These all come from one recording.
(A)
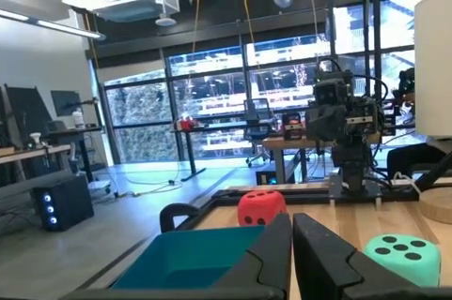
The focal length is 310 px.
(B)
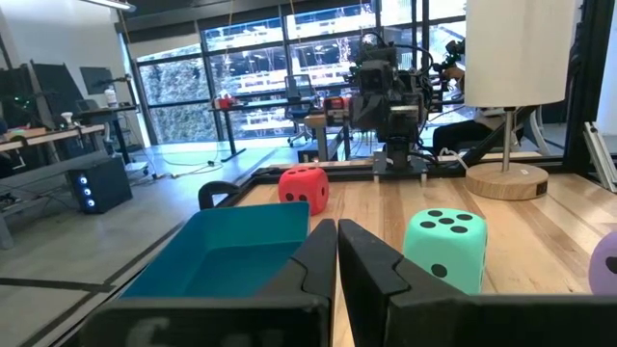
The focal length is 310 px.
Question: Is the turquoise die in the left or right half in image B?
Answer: Right.

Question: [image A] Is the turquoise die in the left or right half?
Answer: Right.

